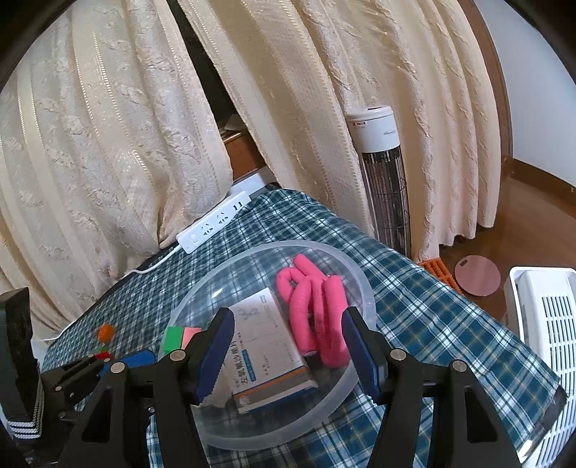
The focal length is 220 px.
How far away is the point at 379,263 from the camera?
22.0cm

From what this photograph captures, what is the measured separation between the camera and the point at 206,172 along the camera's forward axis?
388 mm

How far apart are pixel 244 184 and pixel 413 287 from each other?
48.1 centimetres

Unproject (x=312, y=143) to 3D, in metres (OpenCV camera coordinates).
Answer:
(0.051, -0.242, 0.447)

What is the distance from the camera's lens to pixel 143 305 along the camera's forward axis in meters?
0.360

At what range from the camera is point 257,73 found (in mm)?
385

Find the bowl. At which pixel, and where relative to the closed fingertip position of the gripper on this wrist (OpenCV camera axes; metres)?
(360, 281), offset (0.057, -0.013, 0.047)

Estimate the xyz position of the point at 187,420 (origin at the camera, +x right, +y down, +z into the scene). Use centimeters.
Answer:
(-2.9, 4.7, 4.5)

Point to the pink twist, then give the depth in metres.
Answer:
(317,309), 0.175 metres

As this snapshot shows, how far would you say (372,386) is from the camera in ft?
0.215

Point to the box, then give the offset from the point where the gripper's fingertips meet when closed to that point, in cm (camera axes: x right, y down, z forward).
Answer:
[266,345], offset (-1.9, 3.8, 3.7)

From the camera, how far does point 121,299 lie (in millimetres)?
427

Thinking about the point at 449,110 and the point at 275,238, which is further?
the point at 449,110

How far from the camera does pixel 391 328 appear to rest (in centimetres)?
16.3

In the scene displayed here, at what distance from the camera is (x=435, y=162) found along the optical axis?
1.961ft

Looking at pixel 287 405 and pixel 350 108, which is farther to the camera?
pixel 350 108

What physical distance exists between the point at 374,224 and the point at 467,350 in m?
0.498

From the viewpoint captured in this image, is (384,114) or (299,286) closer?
(299,286)

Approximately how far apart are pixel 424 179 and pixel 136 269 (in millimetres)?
942

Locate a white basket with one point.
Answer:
[547,324]

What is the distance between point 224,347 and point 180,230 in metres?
0.407

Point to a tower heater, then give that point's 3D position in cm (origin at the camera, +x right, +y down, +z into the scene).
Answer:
[381,172], at (23.1, -20.1, 49.8)
